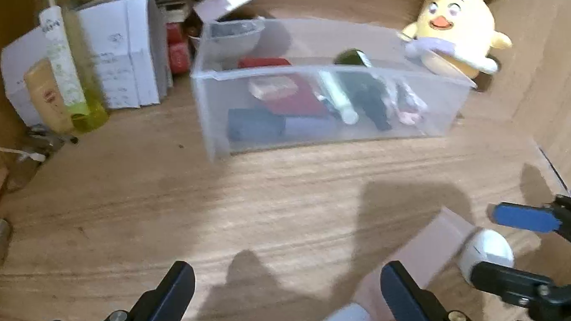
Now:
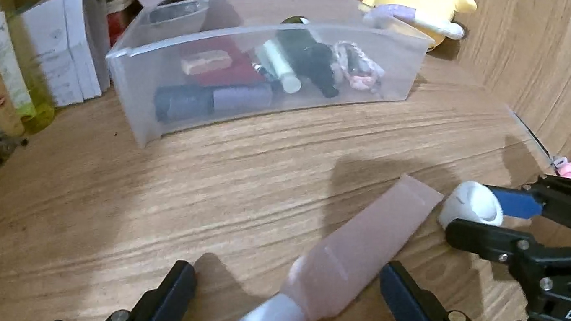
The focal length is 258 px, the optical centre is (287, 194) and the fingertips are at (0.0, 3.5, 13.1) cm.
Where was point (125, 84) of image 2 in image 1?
[205, 104]
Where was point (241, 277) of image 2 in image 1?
[315, 288]
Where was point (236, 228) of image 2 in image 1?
[309, 246]
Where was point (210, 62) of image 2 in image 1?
[279, 90]
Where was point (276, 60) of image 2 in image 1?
[336, 92]
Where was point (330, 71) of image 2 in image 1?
[383, 106]
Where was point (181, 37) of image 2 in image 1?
[260, 68]
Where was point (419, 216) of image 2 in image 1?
[454, 244]
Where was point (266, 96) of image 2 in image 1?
[328, 126]
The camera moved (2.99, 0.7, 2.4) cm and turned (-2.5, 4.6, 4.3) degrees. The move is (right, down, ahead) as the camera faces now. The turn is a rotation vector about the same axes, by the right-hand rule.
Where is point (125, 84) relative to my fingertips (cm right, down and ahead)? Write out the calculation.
In image 1: (205, 104)
Lens distortion: too large to triangulate
Estimated depth: about 12.7 cm
Right of the camera: about -10.1 cm
Down from the camera: about -6.9 cm
From the fingertips = (right, down, depth) - fingertips = (-10.1, -6.9, 12.7) - (0.0, 3.5, 13.1) = (-10.1, -10.4, -0.4) cm
If I closed now, would that point be between the fingertips? no
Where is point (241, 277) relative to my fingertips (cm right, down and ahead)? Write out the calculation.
In image 1: (315, 288)
Lens distortion: small
With the camera's turn undone = (315, 288) rotated by (2.5, -4.6, -4.3) degrees = (300, 273)
Parallax in x = 300 - 241 = 59 px
Pixels from centre = 300 - 287 = 13 px
Depth = (focal length * move right - pixels from centre * move ahead) / parallax = (258 * 2.99 - 13 * 2.4) / 59 = (771.42 - 31.2) / 59 = 740.22 / 59 = 12.5 cm
Right of the camera: about -2.3 cm
Down from the camera: about 4.2 cm
From the fingertips = (right, down, depth) - fingertips = (-2.3, 4.2, 12.5) - (0.0, 3.5, 13.1) = (-2.3, 0.7, -0.6) cm
If I closed now, would that point be between the fingertips? maybe
